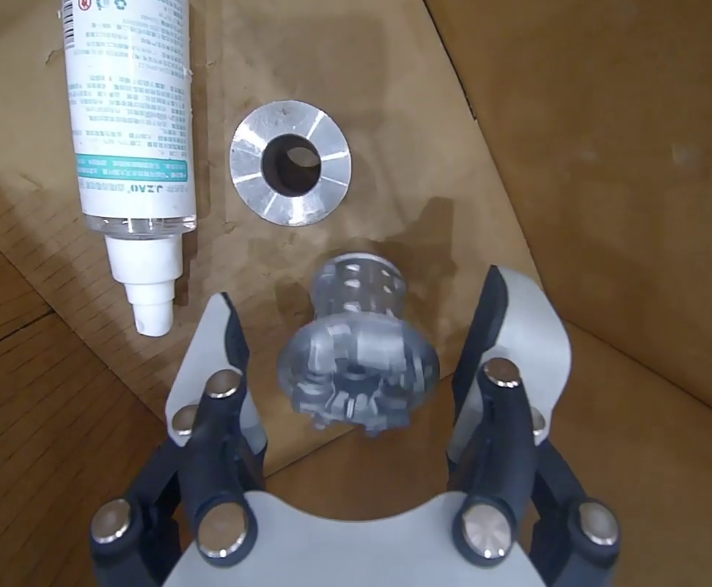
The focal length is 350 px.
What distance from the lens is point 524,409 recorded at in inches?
2.83

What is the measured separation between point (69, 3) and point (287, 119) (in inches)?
2.92

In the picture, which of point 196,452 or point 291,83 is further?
point 291,83

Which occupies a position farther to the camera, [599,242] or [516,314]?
[599,242]

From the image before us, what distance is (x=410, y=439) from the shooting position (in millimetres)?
182

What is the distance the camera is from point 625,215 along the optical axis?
0.309 ft

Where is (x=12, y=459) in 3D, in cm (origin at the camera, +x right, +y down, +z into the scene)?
(-12.0, 5.8, 12.6)

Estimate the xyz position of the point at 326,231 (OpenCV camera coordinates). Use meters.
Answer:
(-0.014, -0.028, 0.166)

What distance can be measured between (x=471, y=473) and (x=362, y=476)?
127 millimetres

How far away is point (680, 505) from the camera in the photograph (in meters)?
0.10

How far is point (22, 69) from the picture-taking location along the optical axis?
132 mm

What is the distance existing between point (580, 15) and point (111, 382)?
230 millimetres

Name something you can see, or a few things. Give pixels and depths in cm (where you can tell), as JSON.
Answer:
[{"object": "white spray bottle", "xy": [129, 105], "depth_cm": 10.9}, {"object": "flanged metal ring", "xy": [289, 161]}]

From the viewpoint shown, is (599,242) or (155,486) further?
(599,242)

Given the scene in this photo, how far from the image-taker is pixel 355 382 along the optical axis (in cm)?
10.8

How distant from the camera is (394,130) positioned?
15.1 cm

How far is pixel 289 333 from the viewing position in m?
0.18

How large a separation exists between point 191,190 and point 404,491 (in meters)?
0.15
